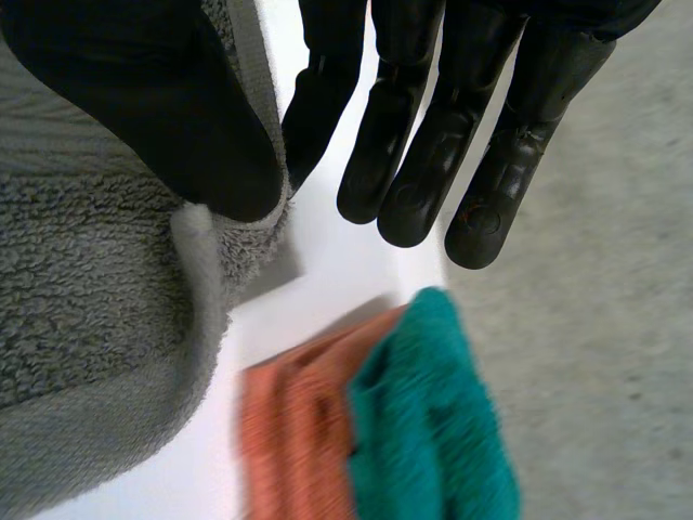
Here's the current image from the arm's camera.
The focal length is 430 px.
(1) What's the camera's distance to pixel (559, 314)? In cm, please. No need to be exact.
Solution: 53 centimeters
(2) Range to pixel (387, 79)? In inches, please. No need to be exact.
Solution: 5 inches
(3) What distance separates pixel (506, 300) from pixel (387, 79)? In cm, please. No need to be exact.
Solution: 48 centimeters
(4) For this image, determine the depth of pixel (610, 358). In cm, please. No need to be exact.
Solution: 51 centimeters
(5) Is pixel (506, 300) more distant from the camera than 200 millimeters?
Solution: yes
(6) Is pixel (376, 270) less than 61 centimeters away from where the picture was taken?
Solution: yes
